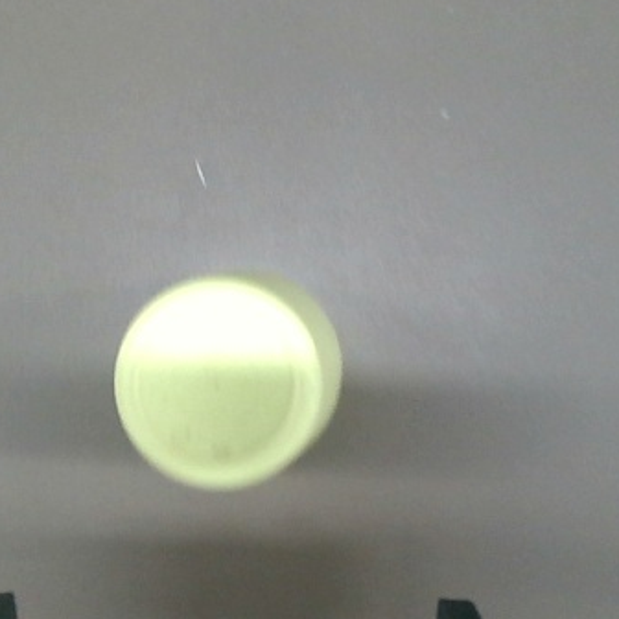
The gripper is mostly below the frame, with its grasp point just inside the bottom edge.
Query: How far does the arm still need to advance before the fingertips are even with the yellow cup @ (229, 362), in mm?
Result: About 31 millimeters, forward only.
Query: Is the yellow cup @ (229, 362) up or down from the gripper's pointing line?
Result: Move the gripper up.
